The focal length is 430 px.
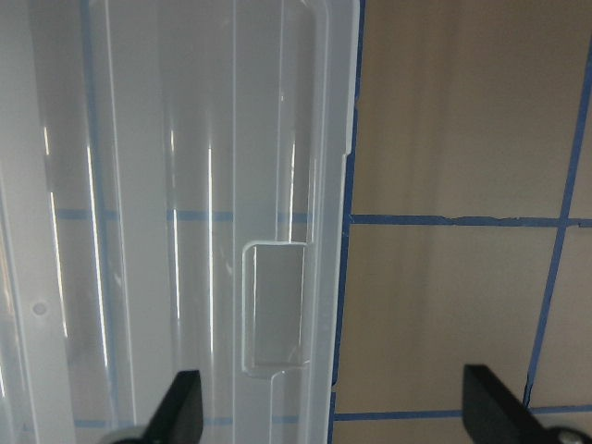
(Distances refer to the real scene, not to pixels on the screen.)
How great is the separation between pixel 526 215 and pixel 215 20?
36.7 centimetres

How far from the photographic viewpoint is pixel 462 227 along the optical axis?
0.45m

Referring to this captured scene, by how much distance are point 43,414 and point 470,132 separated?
0.54 metres

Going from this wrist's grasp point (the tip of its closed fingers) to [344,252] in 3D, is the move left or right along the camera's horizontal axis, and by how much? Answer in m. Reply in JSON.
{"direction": "right", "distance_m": 0.034}

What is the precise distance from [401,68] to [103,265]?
347 mm

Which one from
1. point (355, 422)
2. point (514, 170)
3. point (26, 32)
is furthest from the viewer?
point (355, 422)

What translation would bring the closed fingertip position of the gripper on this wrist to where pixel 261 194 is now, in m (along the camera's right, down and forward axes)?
(-0.050, -0.084, 0.261)

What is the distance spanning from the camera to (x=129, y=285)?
0.43m

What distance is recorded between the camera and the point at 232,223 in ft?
1.39

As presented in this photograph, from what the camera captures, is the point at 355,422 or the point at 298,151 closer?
the point at 298,151

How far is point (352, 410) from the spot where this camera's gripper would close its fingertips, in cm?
37.7

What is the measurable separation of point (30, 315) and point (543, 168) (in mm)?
543

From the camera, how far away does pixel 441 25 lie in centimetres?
39.5

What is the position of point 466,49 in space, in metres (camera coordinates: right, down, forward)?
(0.156, -0.160, 0.403)

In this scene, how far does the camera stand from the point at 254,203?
42.2 cm

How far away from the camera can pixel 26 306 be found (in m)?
0.42

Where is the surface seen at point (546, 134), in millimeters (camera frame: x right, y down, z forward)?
(248, -86, 433)

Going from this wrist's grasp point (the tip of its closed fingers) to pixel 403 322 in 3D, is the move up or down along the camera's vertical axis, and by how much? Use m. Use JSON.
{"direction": "down", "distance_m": 0.054}

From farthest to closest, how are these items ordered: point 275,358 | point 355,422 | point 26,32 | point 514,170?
point 355,422 → point 275,358 → point 514,170 → point 26,32

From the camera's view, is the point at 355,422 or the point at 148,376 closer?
the point at 148,376

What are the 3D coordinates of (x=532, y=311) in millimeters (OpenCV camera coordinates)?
(263, 105, 485)

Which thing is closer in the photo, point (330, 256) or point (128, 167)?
point (128, 167)

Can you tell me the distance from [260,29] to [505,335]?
421 millimetres

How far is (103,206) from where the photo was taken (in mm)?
407

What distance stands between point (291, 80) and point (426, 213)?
190mm

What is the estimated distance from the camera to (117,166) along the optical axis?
40.0 centimetres

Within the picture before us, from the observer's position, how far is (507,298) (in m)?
0.48
